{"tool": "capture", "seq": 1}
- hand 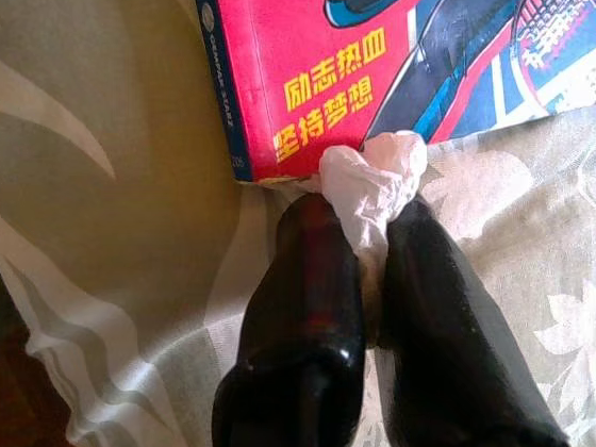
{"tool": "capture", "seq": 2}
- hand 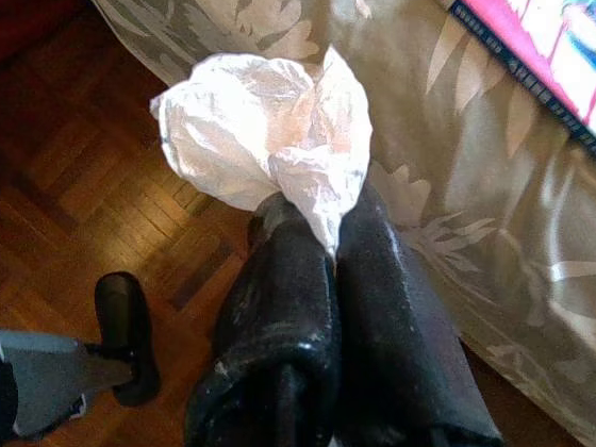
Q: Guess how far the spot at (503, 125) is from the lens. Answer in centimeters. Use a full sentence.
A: The spot at (503, 125) has a depth from the camera of 20.8 cm.
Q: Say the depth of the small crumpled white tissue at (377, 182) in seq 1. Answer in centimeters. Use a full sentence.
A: The small crumpled white tissue at (377, 182) in seq 1 lies at roughly 8.1 cm from the camera.
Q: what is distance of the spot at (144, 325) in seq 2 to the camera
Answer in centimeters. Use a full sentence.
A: From the lens, the spot at (144, 325) in seq 2 is about 63.2 cm away.
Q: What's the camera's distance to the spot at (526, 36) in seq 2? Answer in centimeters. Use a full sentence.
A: Relative to the camera, the spot at (526, 36) in seq 2 sits at a depth of 19.4 cm.
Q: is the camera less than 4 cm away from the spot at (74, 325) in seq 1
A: No.
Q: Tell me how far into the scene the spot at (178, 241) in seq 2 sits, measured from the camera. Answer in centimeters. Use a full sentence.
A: The depth at the spot at (178, 241) in seq 2 is 65.0 cm.
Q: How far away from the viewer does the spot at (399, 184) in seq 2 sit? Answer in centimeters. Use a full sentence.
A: From the lens, the spot at (399, 184) in seq 2 is about 25.0 cm away.
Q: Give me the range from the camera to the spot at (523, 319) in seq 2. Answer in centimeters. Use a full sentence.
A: From the lens, the spot at (523, 319) in seq 2 is about 28.4 cm away.
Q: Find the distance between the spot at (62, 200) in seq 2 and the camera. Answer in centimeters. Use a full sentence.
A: The camera sees the spot at (62, 200) in seq 2 at a depth of 64.6 cm.
